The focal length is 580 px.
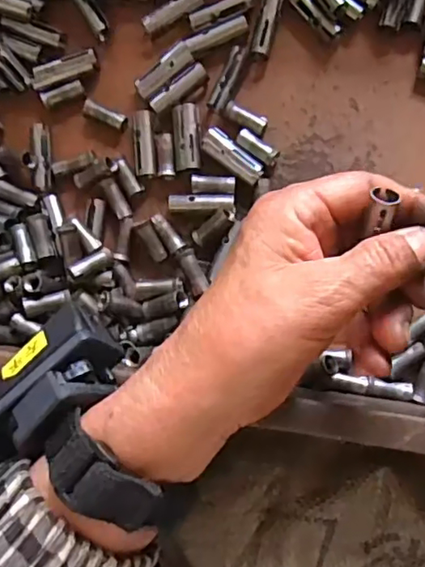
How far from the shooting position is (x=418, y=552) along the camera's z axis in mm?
314

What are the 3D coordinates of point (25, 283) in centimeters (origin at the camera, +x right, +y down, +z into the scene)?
(-9.7, 0.0, 31.3)

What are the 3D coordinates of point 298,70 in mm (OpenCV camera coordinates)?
(50, -123, 335)

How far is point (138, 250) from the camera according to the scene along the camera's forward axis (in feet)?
1.097

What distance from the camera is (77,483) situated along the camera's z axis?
220mm

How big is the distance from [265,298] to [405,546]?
193 mm

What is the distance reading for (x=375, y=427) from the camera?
271 mm

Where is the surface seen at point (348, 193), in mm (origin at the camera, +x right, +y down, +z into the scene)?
(55, -36, 233)

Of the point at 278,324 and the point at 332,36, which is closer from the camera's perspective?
the point at 278,324

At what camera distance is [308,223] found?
0.228 meters

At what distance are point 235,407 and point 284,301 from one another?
0.047 m

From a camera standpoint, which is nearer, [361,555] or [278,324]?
[278,324]

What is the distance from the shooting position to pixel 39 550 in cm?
22.3

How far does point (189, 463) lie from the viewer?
23.8 centimetres

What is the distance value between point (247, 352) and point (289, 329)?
0.017 metres

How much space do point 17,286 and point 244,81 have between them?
17.0cm

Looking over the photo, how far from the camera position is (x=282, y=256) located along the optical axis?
0.727 feet

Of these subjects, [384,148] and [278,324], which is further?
[384,148]

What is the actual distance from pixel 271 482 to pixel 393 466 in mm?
69

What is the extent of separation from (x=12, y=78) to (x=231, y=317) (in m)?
0.217

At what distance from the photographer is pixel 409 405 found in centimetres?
31.1
